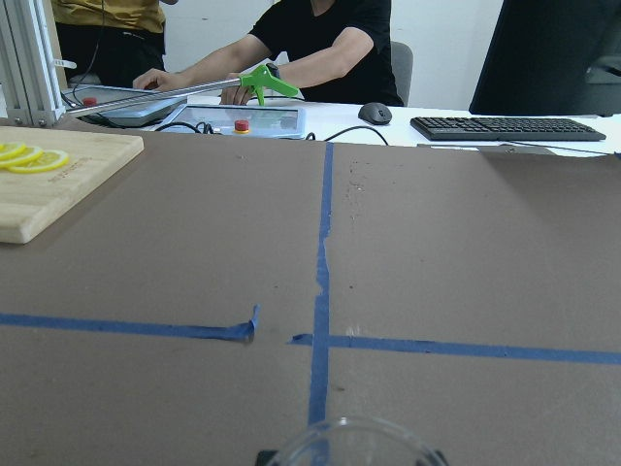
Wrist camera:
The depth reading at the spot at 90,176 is 44.4 centimeters.
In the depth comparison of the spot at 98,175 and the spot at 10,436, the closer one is the spot at 10,436.
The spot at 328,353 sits 27.0 centimeters from the camera.
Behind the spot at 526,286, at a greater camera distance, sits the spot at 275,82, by 72.2 centimeters.
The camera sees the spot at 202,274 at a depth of 33.5 centimeters.
